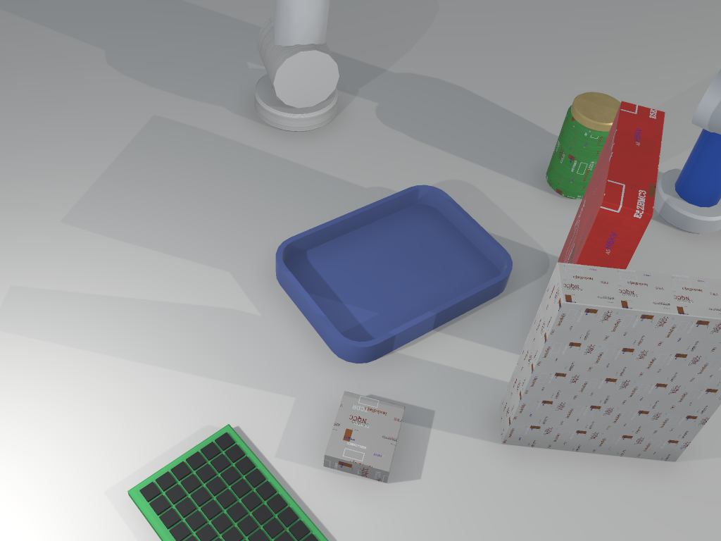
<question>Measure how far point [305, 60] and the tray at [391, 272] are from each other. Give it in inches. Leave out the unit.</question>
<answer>14.1</answer>
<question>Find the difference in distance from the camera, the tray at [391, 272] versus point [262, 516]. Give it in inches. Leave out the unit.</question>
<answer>10.3</answer>
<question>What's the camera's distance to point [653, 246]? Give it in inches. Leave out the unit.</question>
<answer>45.7</answer>
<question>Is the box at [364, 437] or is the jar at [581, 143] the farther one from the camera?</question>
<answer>jar</answer>
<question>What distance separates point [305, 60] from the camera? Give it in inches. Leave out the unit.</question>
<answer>46.6</answer>
